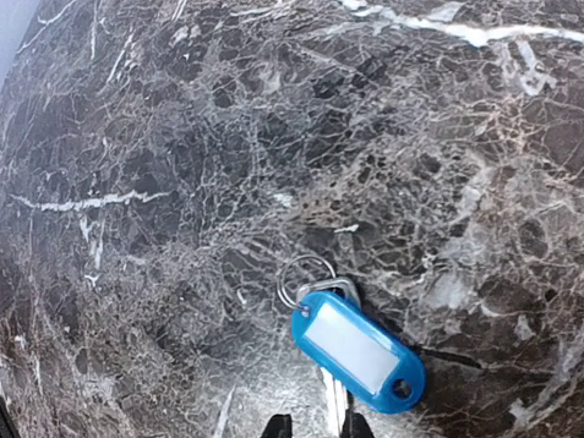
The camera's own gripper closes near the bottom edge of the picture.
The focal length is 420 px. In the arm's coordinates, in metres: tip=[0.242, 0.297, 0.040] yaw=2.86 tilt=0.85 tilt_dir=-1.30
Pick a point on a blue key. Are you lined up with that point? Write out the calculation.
Blue key: pixel (376, 367)
Spot straight below the gripper: (364, 411)
Error right in the picture ~ 0.003 m
Error up in the picture ~ 0.013 m
Picture right, in the arm's axes = (cos(yaw), sin(yaw)) = (cos(2.86), sin(2.86)) = (-0.961, 0.278)
Picture up, in the arm's axes = (-sin(yaw), cos(yaw)) = (-0.278, -0.961)
Move = error right * picture right + error up * picture up = 0.003 * (-0.961, 0.278) + 0.013 * (-0.278, -0.961) = (-0.006, -0.012) m
Target = tip + move = (0.242, 0.297) + (-0.006, -0.012) = (0.236, 0.285) m
Length of the move = sqrt((-0.006)**2 + (-0.012)**2) = 0.013 m
Lined up (within 0.02 m)? 0.013 < 0.02, so yes
